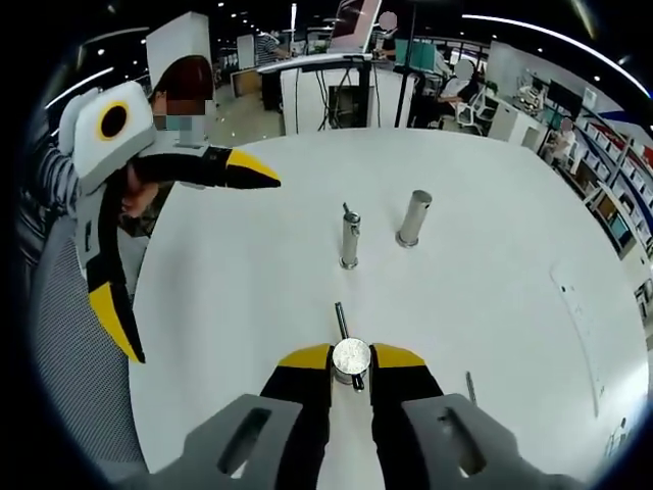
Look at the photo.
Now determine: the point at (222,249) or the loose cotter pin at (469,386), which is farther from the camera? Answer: The point at (222,249), it's more distant.
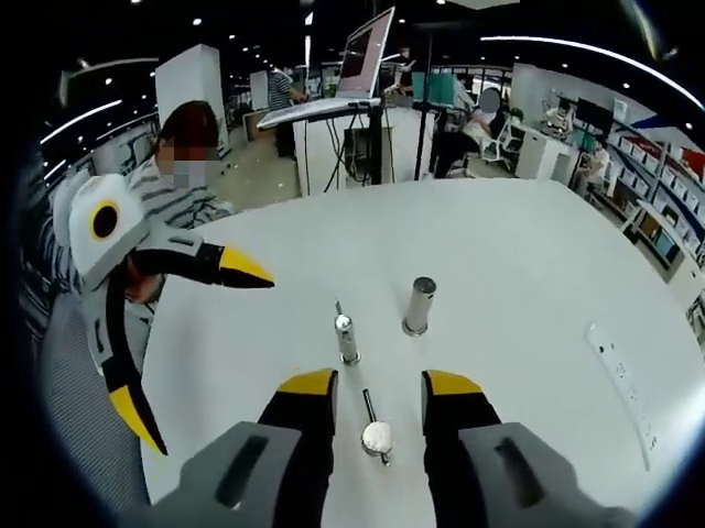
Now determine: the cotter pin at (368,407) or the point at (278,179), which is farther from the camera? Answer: The point at (278,179), it's more distant.
